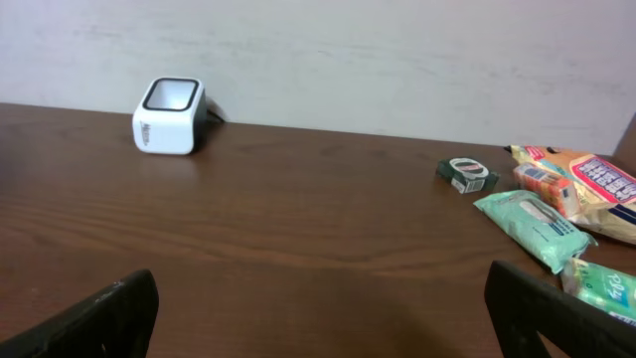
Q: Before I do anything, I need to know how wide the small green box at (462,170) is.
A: 3.1 inches.
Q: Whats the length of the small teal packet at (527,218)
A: 4.3 inches.
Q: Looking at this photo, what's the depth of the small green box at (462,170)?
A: 18.5 inches.
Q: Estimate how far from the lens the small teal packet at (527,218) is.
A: 14.7 inches.
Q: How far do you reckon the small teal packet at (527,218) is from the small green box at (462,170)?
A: 4.6 inches.
